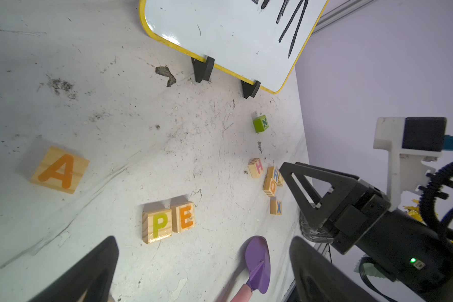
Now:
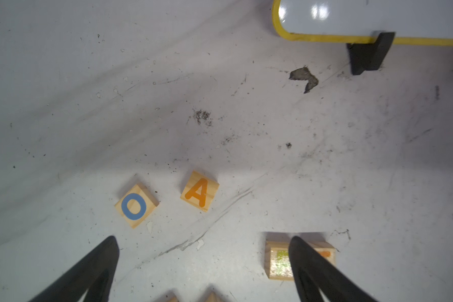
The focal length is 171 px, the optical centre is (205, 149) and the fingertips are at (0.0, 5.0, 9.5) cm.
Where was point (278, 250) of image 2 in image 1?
[154, 214]
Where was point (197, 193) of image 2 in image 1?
[58, 172]
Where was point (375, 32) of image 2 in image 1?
[205, 56]
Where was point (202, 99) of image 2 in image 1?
[61, 67]
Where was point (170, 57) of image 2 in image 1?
[6, 0]
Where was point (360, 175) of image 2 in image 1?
[204, 150]
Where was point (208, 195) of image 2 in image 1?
[76, 174]
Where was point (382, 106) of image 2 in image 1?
[212, 106]
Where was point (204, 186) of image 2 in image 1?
[69, 163]
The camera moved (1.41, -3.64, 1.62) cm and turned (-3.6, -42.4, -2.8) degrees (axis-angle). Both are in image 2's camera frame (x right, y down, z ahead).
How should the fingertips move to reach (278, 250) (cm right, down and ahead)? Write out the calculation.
In image 1: (154, 214)
Lens distortion: small
With the camera's turn undone = (154, 214) rotated by (3.6, 42.4, 2.8) degrees = (284, 206)
Parallax in y = 206 - 250 = -44 px
Pixels from centre = 206 - 149 = 57 px
Depth = (focal length * move down - pixels from centre * move ahead) / parallax = (171 * (-3.64) - 57 * 1.62) / (-44) = (-622.44 - 92.34) / (-44) = -714.78 / (-44) = 16.2 cm
Right of the camera ~ 6.9 cm
Down from the camera ~ 8.9 cm
From the fingertips = (right, down, depth) - fingertips = (6.9, 8.9, 16.2) - (0.0, 5.0, 9.5) = (6.9, 3.9, 6.7) cm
Between the fingers? no
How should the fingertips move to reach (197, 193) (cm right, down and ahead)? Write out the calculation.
In image 1: (58, 172)
Lens distortion: small
With the camera's turn undone = (58, 172) rotated by (3.6, 42.4, 2.8) degrees = (210, 154)
Parallax in y = 154 - 193 = -39 px
Pixels from centre = 154 - 149 = 5 px
Depth = (focal length * move down - pixels from centre * move ahead) / parallax = (171 * (-3.64) - 5 * 1.62) / (-39) = (-622.44 - 8.1) / (-39) = -630.54 / (-39) = 16.2 cm
Right of the camera ~ -0.8 cm
Down from the camera ~ 3.9 cm
From the fingertips = (right, down, depth) - fingertips = (-0.8, 3.9, 16.2) - (0.0, 5.0, 9.5) = (-0.8, -1.1, 6.7) cm
Between the fingers? no
